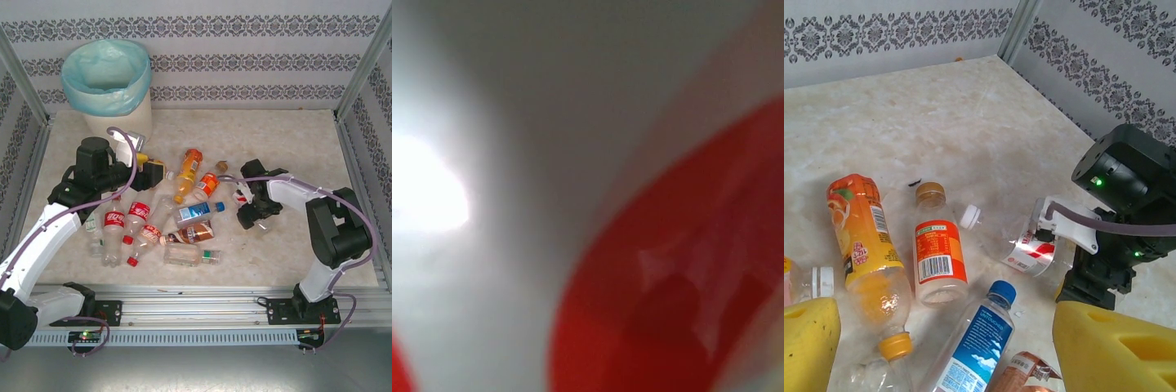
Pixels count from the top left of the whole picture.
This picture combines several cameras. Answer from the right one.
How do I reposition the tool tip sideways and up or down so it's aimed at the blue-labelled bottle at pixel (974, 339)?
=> 1.1 in right, 7.3 in down.
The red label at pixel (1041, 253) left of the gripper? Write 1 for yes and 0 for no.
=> 0
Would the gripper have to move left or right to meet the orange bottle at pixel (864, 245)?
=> Left.
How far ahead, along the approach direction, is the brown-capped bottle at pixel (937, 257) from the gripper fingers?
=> Around 8.4 in.
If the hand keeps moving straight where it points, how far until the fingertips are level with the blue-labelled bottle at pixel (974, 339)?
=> Around 5.8 in.
